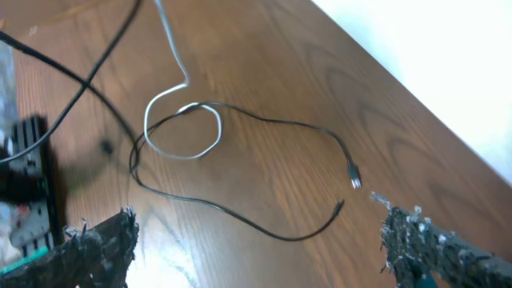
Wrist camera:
Operator: Still short of the small plug at (354, 175) after the jaws advance 20 cm straight ahead? Reply YES or NO.
Robot: YES
Operator: Before grasping the small plug at (354, 175), should you move the gripper right? Reply YES or NO.
Robot: YES
